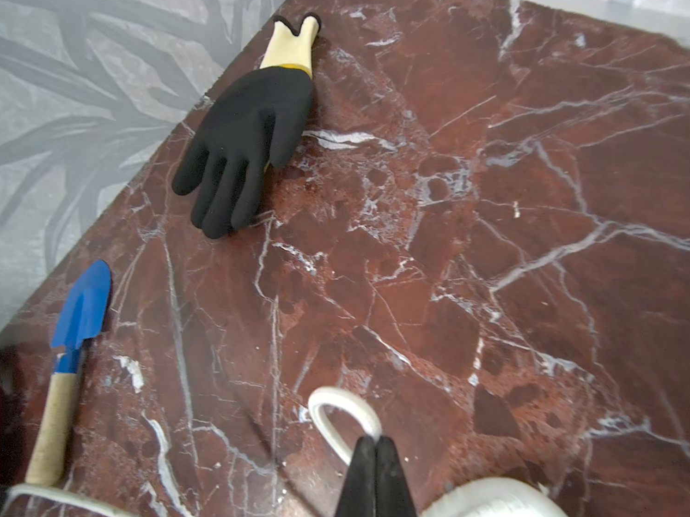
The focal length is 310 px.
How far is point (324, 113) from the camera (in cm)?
31.5
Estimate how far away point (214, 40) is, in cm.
42.9
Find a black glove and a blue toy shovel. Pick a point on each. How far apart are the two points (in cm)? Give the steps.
Black glove: pixel (248, 135), depth ≈ 29.5 cm
Blue toy shovel: pixel (82, 315), depth ≈ 33.4 cm
Gap in the image plane ≈ 25.4 cm
Depth gap = 33.4 - 29.5 = 3.9 cm
Distance = sqrt(gap in the image plane^2 + depth gap^2) = sqrt(25.4^2 + 3.9^2) = 25.7 cm
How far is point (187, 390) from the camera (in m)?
0.267
